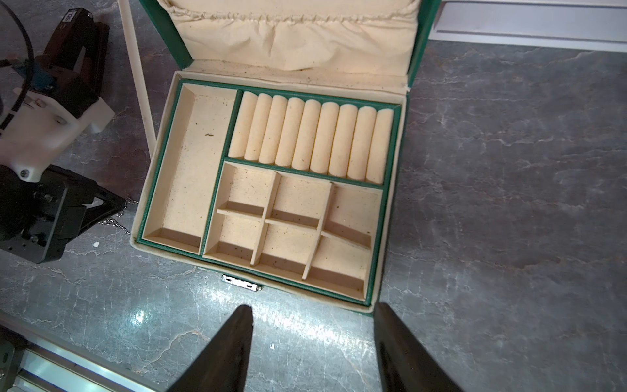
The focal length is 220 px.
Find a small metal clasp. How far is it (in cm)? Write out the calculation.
Location: (240, 283)
Opposite edges: (222, 277), (260, 289)
Apparent size = √((260 − 222)² + (289 − 277)²) = 40 px
Physical size ≈ 3.5 cm
Distance = focal length × physical size / apparent size = 220 × 3.5 / 40 = 19.2 cm
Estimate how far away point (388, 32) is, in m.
0.168
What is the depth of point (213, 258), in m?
0.192
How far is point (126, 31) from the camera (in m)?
0.172
